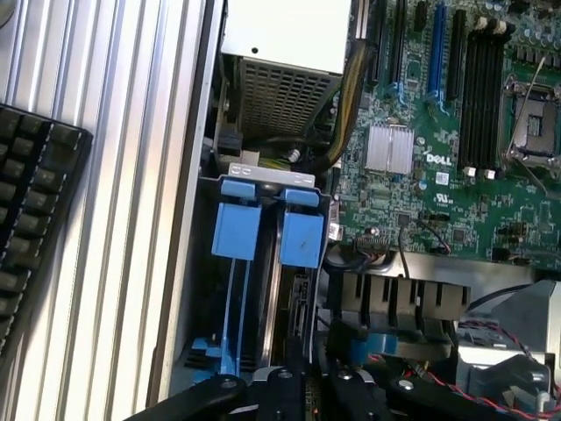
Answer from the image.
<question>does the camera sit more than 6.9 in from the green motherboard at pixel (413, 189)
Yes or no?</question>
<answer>yes</answer>
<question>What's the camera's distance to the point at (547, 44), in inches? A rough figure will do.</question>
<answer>Roughly 14 in.</answer>
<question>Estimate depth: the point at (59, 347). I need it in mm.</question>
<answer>305 mm.</answer>
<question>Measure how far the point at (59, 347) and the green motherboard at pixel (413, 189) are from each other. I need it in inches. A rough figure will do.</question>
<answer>About 14 in, straight-line.</answer>
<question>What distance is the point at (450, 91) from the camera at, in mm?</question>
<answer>330 mm from the camera.</answer>
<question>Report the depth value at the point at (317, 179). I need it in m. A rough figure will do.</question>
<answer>The point at (317, 179) sits about 0.27 m away.</answer>
